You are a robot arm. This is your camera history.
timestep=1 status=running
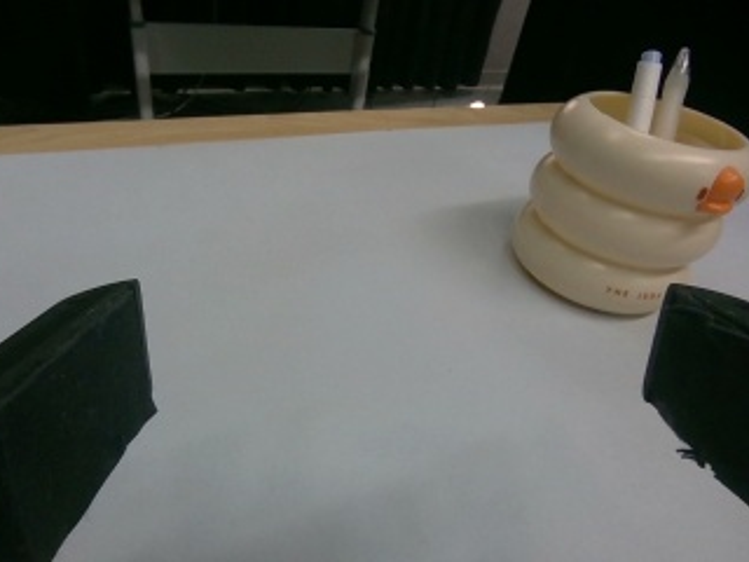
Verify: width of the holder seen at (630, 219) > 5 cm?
yes
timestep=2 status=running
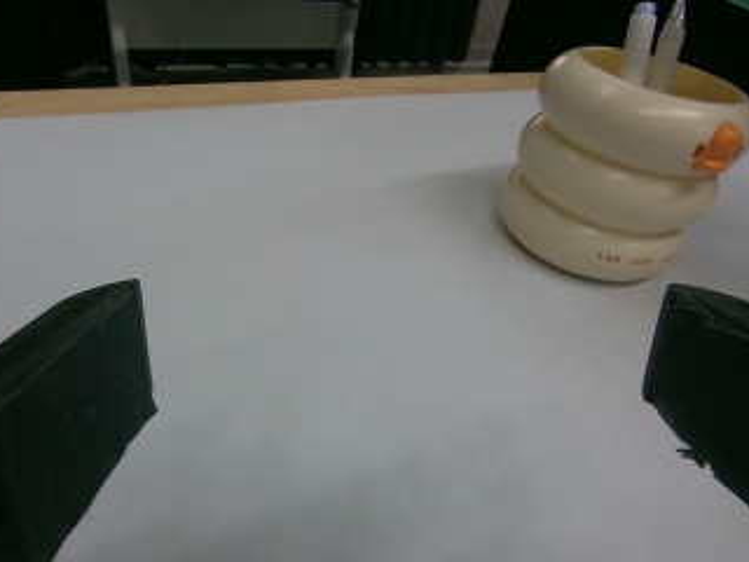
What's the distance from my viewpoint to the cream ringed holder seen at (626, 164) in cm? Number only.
23.3
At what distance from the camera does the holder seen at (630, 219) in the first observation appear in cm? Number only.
25.0
